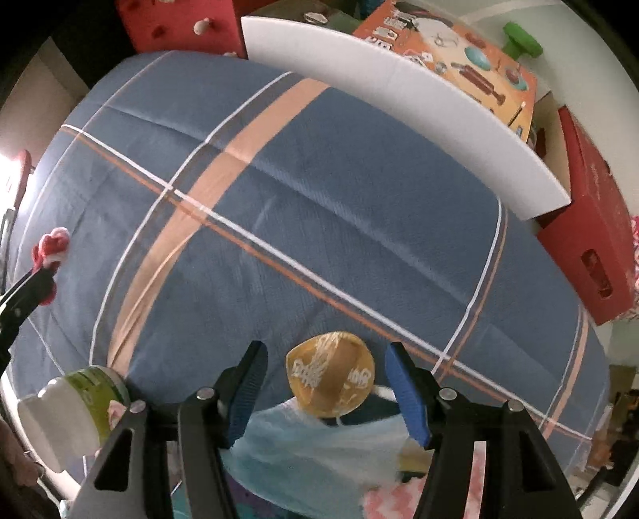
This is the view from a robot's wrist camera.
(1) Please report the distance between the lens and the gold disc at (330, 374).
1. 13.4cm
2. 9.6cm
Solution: 1.
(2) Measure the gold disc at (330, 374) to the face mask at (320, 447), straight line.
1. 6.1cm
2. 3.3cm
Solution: 1.
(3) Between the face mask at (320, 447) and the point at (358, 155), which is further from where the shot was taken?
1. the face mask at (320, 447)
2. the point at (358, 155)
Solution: 2.
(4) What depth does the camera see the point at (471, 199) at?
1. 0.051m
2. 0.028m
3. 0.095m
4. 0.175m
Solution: 4.
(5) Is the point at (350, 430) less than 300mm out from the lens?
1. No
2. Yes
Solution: 2.
